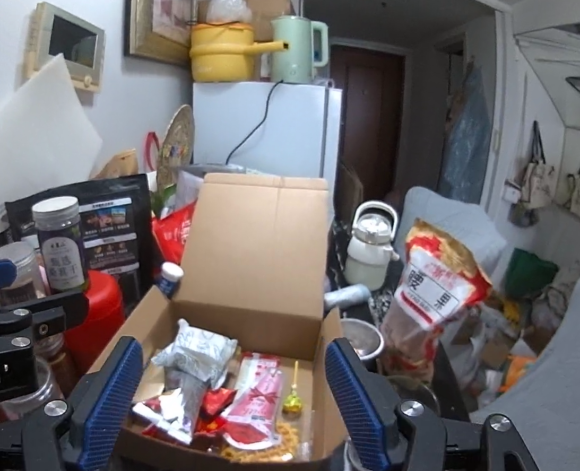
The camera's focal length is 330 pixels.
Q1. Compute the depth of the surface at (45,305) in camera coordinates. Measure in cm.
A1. 11.4

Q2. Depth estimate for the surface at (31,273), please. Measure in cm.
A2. 26.6

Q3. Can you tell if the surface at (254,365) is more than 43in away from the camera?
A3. No.

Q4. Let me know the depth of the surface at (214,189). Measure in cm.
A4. 57.6

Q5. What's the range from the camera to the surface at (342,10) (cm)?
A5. 237.0

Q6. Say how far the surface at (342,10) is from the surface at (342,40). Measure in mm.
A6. 1058

